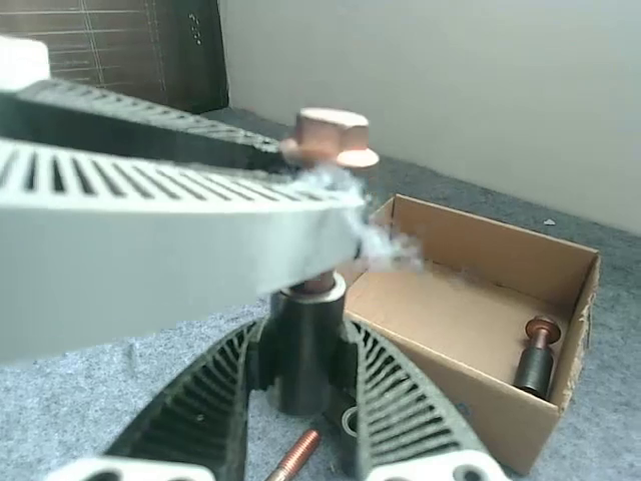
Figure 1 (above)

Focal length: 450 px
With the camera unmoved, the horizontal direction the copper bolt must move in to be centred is left.
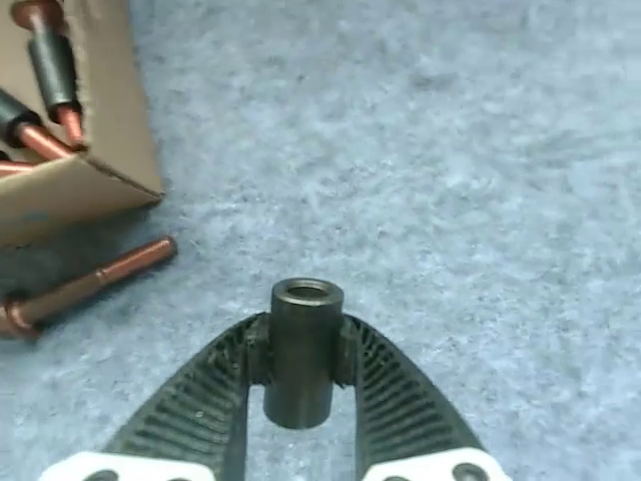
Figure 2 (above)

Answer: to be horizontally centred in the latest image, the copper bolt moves right.
